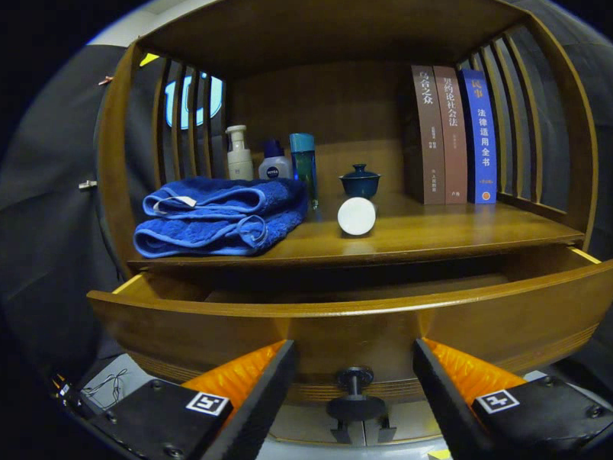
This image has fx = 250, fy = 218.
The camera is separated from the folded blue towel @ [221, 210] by 23.9 centimeters.
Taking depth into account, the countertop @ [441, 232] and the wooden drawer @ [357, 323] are 15.2 centimeters apart.
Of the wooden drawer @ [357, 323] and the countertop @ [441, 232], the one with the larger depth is the countertop.
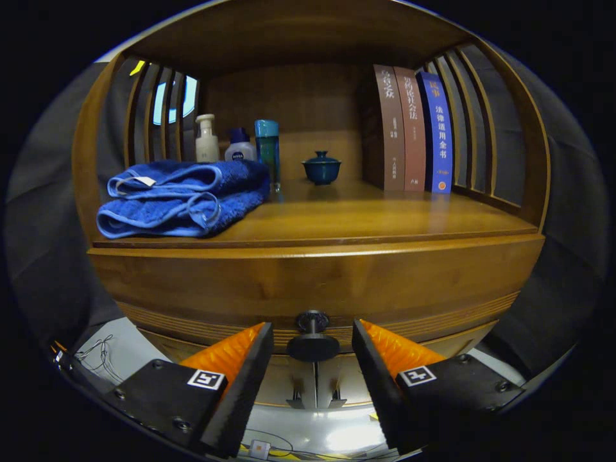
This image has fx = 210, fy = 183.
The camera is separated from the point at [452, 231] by 14.1 centimeters.
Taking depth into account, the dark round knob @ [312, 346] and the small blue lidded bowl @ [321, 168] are 30.9 centimeters apart.
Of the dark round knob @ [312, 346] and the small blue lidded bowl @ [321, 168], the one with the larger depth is the small blue lidded bowl.
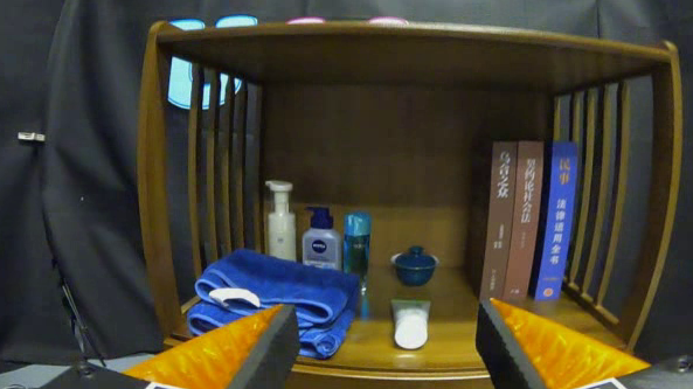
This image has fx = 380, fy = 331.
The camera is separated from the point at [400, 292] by 56.5 centimeters.
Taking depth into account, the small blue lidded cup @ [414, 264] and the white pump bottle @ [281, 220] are 21.5 centimeters apart.
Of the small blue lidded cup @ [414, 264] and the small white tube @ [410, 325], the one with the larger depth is the small blue lidded cup.
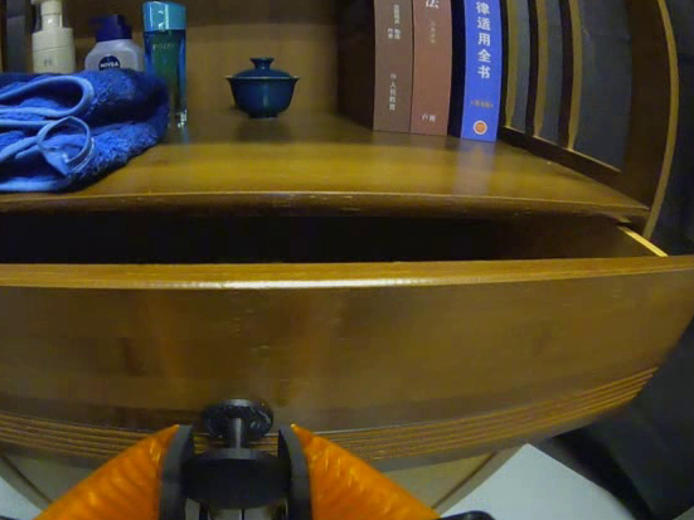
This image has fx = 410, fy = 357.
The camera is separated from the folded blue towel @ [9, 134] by 14.0 centimeters.
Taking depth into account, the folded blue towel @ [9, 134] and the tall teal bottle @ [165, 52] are 20.7 centimeters apart.
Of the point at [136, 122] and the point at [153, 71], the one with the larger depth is the point at [153, 71].
